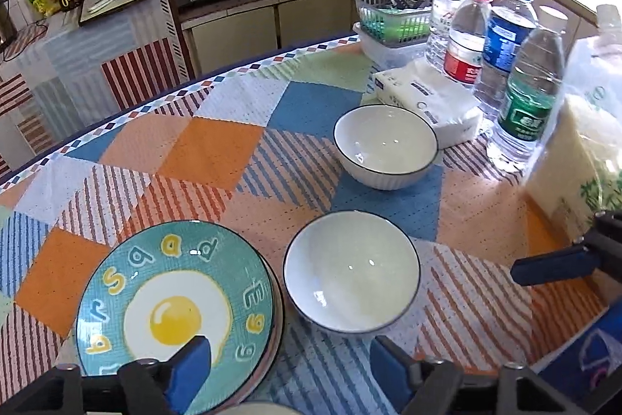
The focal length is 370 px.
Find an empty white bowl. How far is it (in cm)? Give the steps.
Pixel: (352, 277)
Edges: (283, 272), (420, 272)
Apparent size = 420 - 283 = 137 px
Physical size ≈ 12.0 cm
Distance = focal length · physical size / apparent size = 370 · 12.0 / 137 = 32.4 cm
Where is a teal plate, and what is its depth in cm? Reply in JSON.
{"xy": [175, 312], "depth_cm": 34.4}
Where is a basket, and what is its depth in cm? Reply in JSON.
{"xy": [392, 19], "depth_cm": 45.9}
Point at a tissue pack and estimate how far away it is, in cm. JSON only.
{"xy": [431, 98], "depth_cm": 42.8}
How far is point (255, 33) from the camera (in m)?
1.207
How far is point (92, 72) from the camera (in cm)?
104.0
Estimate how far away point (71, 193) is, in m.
0.481
